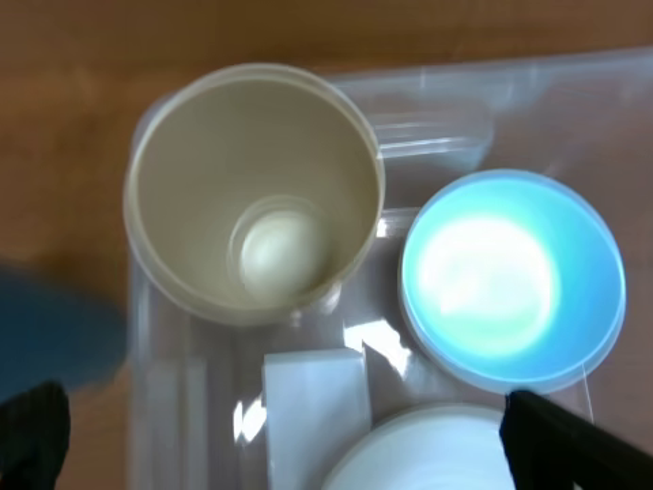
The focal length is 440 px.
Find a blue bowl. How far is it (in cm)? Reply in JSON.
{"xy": [513, 287], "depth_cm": 27.4}
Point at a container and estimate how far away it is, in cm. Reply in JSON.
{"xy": [640, 97], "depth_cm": 21.6}
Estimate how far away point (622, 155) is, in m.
0.325
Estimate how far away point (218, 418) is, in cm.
31.1
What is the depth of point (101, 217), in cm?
34.9
